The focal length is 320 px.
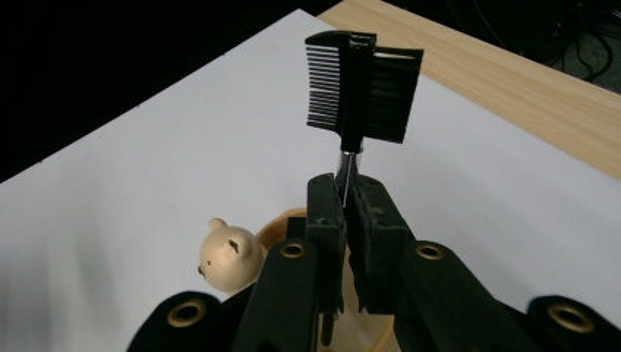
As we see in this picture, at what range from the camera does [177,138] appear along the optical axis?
33.6 centimetres

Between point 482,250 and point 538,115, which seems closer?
point 482,250

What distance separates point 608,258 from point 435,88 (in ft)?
0.576

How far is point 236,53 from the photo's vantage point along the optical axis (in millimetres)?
404

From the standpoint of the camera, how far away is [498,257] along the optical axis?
7.68 inches

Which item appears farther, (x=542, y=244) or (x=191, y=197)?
(x=191, y=197)

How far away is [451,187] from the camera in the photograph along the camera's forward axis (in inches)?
9.01

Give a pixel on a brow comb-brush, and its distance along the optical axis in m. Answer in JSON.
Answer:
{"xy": [362, 78], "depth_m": 0.086}

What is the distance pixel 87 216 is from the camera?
0.993 ft

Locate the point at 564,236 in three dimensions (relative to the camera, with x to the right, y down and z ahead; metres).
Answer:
(0.156, 0.037, 0.193)

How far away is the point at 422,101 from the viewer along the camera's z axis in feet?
0.928

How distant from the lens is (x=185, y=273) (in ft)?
0.787

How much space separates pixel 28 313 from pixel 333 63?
1.053 ft

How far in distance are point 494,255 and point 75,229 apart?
0.349 m

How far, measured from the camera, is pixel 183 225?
267mm

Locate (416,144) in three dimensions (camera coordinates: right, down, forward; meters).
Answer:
(0.086, -0.025, 0.258)

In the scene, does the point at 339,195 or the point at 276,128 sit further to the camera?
the point at 276,128

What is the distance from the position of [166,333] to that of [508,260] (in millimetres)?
204
